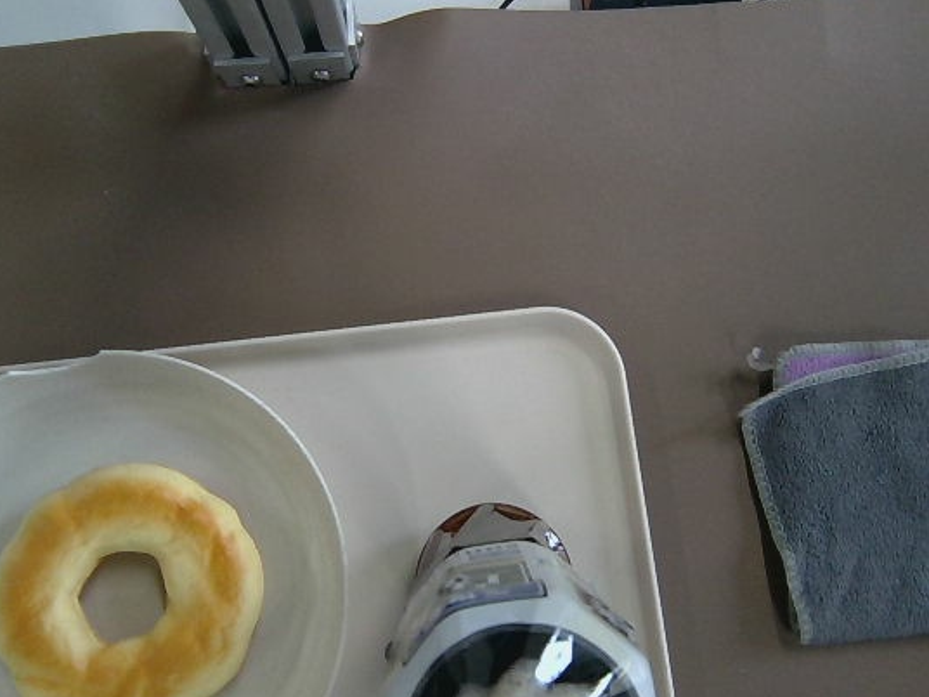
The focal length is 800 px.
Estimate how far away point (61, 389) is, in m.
0.341
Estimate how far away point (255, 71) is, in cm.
37.3
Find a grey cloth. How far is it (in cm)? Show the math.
Location: (895, 477)
Endpoints: (874, 342), (890, 638)
Size in pixels = √((890 − 874)² + (638 − 342)²) = 296 px
Real size ≈ 12.6 cm
Depth = focal length × real size ÷ size in pixels = 800 × 12.6 ÷ 296 = 34.1 cm
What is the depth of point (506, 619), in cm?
19.1
